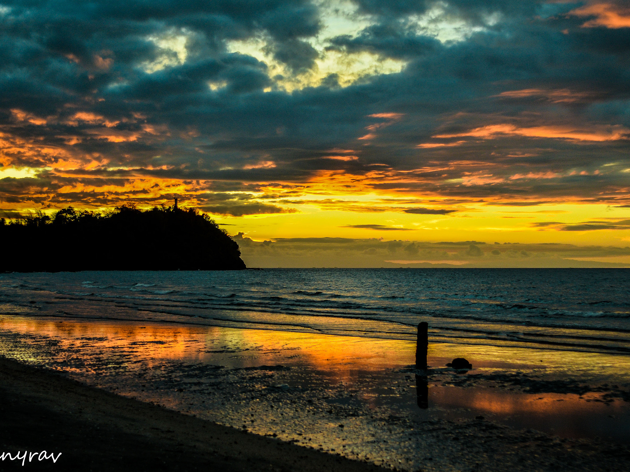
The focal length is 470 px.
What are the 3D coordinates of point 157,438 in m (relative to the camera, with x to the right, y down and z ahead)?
(-2.26, 2.92, 6.74)

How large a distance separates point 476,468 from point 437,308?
32427 millimetres

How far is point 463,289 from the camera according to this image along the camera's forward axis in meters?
72.7

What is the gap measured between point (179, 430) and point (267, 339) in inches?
491

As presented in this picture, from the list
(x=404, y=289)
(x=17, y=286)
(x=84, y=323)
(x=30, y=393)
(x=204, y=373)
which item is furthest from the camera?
(x=404, y=289)

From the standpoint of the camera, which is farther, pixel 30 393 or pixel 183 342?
pixel 183 342

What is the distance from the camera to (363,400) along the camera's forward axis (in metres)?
10.2

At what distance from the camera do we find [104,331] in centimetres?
2090

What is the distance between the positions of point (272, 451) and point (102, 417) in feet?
9.36

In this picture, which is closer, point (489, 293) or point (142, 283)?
point (489, 293)

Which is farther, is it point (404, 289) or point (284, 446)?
point (404, 289)

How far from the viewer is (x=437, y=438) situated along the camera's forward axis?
7933mm

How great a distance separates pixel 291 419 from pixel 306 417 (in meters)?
0.32

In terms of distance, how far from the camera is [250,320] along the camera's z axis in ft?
91.7

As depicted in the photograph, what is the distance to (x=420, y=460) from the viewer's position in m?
6.96

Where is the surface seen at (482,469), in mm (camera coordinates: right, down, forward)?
(2429, 3395, 6775)

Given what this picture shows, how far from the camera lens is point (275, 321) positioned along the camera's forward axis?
27.9 metres

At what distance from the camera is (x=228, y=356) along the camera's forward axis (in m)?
15.3

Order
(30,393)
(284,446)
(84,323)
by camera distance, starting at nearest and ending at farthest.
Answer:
(284,446) < (30,393) < (84,323)

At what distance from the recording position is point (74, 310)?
102 feet

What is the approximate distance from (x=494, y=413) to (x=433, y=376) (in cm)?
340

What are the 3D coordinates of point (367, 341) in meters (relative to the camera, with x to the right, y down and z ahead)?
(2.24, 4.49, 19.86)

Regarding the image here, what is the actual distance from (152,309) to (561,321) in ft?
91.1
